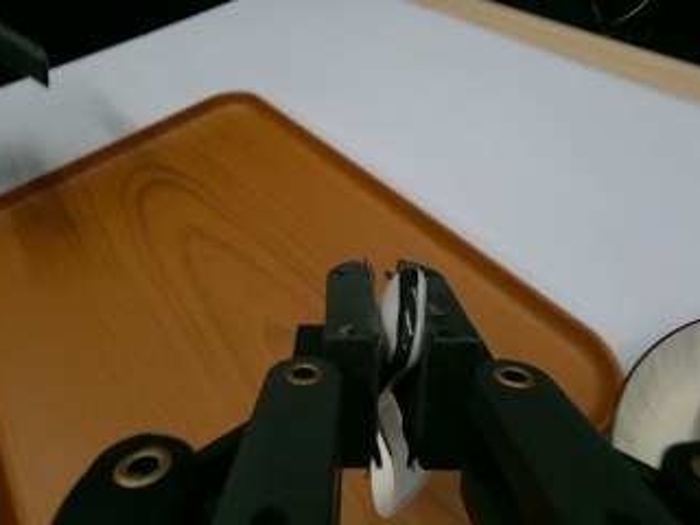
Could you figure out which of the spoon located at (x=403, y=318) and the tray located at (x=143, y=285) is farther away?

the tray

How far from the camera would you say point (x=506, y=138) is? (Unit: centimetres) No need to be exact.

36 centimetres

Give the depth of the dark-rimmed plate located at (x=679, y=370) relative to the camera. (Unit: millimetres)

193 millimetres

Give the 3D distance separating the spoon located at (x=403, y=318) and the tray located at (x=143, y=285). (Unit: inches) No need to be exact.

10 inches

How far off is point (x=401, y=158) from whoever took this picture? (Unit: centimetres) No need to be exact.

36 centimetres

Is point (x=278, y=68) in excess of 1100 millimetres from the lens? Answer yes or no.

no

